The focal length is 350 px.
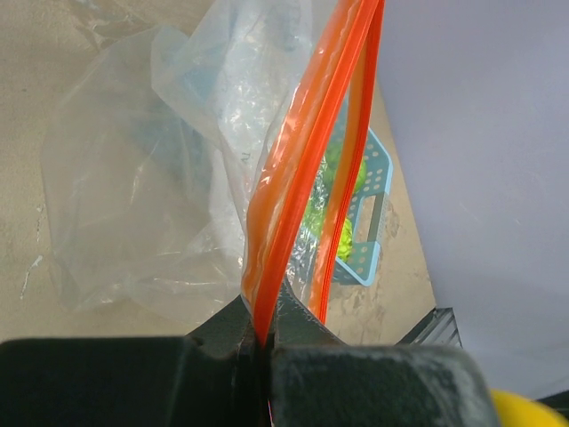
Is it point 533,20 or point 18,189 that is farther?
point 533,20

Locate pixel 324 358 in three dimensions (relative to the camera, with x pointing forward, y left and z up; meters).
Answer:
(0.034, -0.004, -0.014)

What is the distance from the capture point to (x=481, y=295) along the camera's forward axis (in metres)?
0.687

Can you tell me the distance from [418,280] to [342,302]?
0.853 ft

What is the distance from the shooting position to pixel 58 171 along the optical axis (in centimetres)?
25.8

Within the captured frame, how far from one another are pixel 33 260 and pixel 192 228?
0.129 meters

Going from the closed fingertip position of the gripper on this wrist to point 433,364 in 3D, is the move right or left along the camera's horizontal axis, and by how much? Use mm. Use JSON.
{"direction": "right", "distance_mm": 22}

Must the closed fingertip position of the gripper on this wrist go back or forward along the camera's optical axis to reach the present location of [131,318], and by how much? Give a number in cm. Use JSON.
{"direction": "forward", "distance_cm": 12.6}

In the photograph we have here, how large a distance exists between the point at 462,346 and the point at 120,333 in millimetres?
703

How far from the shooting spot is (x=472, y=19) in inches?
25.01

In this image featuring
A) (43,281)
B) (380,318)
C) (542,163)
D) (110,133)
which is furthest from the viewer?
(542,163)

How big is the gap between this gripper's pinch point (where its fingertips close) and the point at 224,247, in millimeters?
200

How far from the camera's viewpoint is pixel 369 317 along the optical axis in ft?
1.705

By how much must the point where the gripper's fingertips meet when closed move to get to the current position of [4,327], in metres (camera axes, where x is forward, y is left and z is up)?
(0.070, 0.174, -0.046)

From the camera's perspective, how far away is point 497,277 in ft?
2.179

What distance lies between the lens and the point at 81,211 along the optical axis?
265 millimetres

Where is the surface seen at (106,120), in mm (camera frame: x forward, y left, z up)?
(293, 156, 82)

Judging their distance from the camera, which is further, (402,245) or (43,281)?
(402,245)

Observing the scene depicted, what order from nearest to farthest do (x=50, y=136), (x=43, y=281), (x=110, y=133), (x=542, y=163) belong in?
(x=43, y=281) < (x=50, y=136) < (x=110, y=133) < (x=542, y=163)

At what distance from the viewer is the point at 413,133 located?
0.729m

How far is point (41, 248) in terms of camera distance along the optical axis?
0.241 metres

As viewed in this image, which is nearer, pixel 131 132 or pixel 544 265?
pixel 131 132

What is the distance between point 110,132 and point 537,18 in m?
0.688

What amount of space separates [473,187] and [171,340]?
73.7 cm

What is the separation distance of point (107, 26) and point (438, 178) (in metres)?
0.625

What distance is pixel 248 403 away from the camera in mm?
61

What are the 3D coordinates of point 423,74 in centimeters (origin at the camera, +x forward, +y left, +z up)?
(70.1, -27.5, 29.0)
